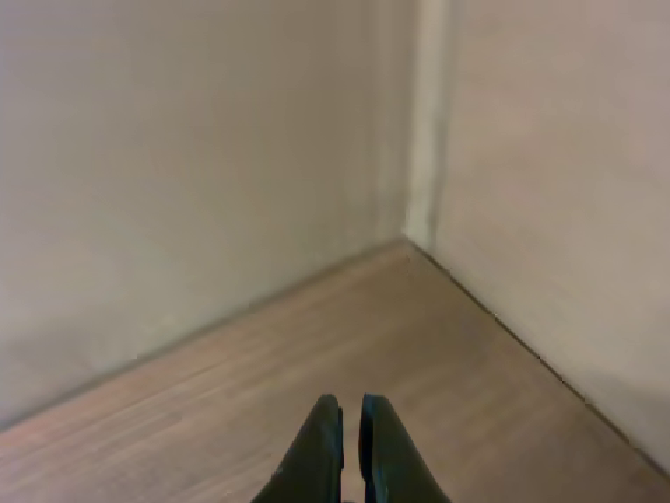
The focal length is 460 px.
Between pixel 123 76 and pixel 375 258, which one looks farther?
pixel 375 258

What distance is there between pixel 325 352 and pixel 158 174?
16.9 cm

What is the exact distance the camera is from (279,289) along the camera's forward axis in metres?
0.381

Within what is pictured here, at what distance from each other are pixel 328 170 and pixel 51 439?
0.261m

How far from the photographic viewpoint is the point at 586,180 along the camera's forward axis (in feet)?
0.751

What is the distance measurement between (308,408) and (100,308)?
6.07 inches

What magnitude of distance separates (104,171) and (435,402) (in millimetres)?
249

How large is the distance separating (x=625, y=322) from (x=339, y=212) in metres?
0.211

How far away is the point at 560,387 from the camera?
303mm

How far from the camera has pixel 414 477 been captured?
2.37 inches

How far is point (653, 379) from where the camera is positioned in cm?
23.7

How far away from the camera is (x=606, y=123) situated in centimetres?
20.8

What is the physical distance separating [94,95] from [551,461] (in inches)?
12.97

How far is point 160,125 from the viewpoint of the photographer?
0.842 feet

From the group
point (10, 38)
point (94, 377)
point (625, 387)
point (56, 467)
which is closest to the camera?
point (10, 38)

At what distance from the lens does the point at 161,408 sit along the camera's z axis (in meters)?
0.317

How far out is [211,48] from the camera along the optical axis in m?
0.246

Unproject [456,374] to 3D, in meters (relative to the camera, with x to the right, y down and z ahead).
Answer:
(0.087, 0.087, 0.318)

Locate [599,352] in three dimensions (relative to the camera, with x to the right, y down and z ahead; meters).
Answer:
(0.160, 0.061, 0.266)

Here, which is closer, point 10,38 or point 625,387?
point 10,38

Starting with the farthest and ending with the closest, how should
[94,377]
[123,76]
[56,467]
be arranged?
[94,377], [56,467], [123,76]

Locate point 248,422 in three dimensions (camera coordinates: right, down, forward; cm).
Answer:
(-5.7, 11.4, 30.5)

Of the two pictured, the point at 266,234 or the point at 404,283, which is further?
the point at 404,283
